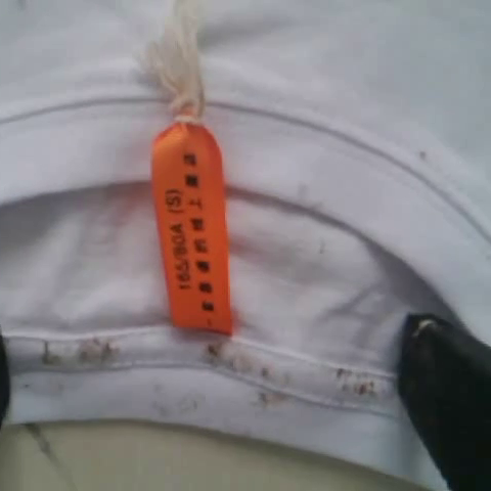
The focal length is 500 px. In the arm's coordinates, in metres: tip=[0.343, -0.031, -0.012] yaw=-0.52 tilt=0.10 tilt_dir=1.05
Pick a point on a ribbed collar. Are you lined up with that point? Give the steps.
Ribbed collar: pixel (208, 358)
Going straight down, the gripper lands at: (202, 351)
Gap right in the picture ≈ 0.001 m
Gap up in the picture ≈ -0.002 m
Picture right, in the arm's axes = (cos(yaw), sin(yaw)) = (cos(-0.52), sin(-0.52)) = (0.868, -0.497)
Picture up, in the arm's axes = (-sin(yaw), cos(yaw)) = (0.497, 0.868)
Move = gap right · picture right + gap up · picture up = 0.001 · (0.868, -0.497) + (-0.002) · (0.497, 0.868) = (0.000, -0.002) m
Goal = tip + move = (0.343, -0.031) + (0.000, -0.002) = (0.343, -0.033) m
Distance to move = √(0.000² + (-0.002)²) = 0.002 m
Lined up (within 0.02 m)? 0.002 < 0.02, so yes
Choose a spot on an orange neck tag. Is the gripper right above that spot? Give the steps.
Orange neck tag: pixel (194, 228)
Going straight down, the gripper lands at: (202, 351)
Gap right in the picture ≈ -0.002 m
Gap up in the picture ≈ 0.032 m
Picture right, in the arm's axes = (cos(yaw), sin(yaw)) = (cos(-0.52), sin(-0.52)) = (0.868, -0.497)
Picture up, in the arm's axes = (-sin(yaw), cos(yaw)) = (0.497, 0.868)
Move = gap right · picture right + gap up · picture up = -0.002 · (0.868, -0.497) + 0.032 · (0.497, 0.868) = (0.014, 0.029) m
Goal = tip + move = (0.343, -0.031) + (0.014, 0.029) = (0.357, -0.002) m
Distance to move = √(0.014² + 0.029²) = 0.032 m
Lined up (within 0.02 m)? 0.032 ≥ 0.02, so no
